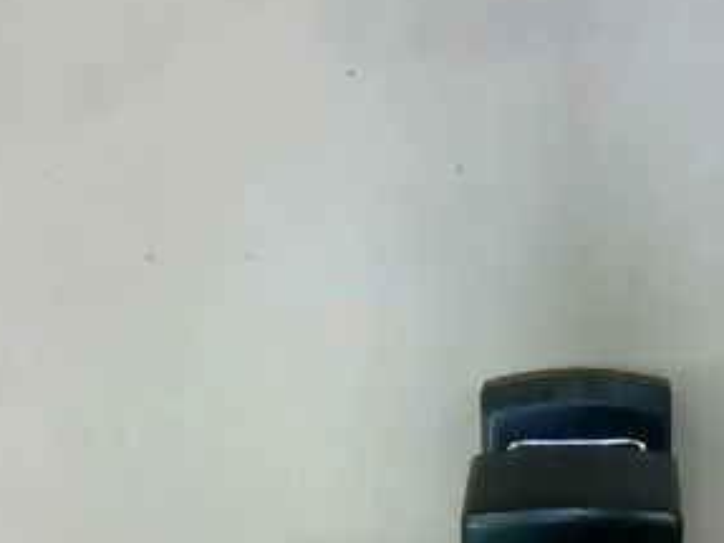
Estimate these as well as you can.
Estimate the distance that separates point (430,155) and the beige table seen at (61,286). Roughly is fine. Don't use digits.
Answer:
Eight centimetres
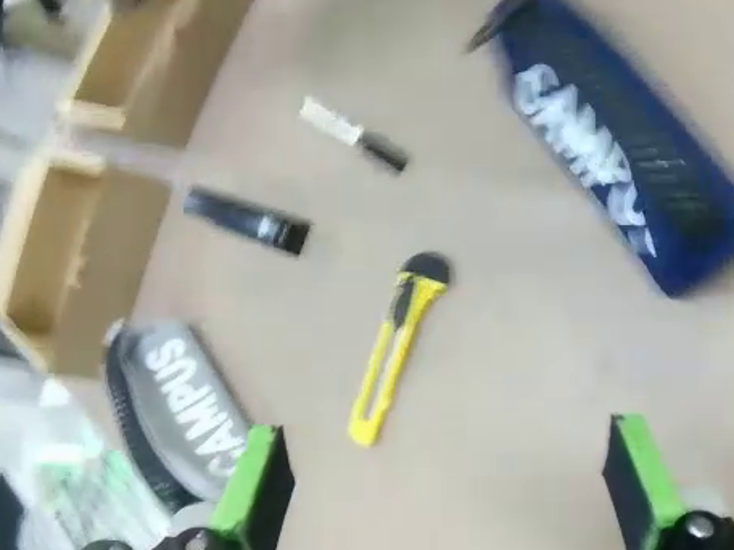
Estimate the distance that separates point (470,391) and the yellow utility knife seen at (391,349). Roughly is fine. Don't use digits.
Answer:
Seven centimetres
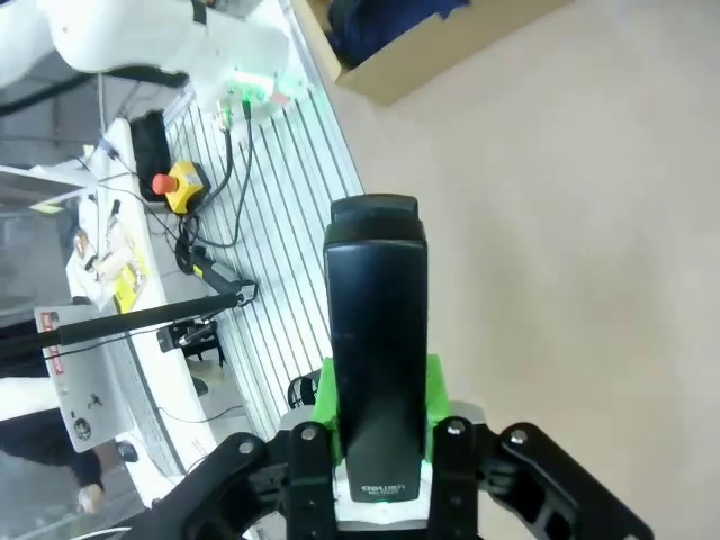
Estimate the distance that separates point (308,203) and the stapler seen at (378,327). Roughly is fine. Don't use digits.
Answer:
Fifty-three centimetres
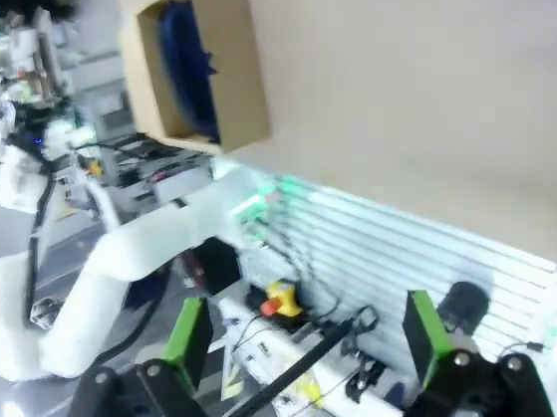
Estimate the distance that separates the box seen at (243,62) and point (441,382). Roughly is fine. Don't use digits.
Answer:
Forty-four centimetres
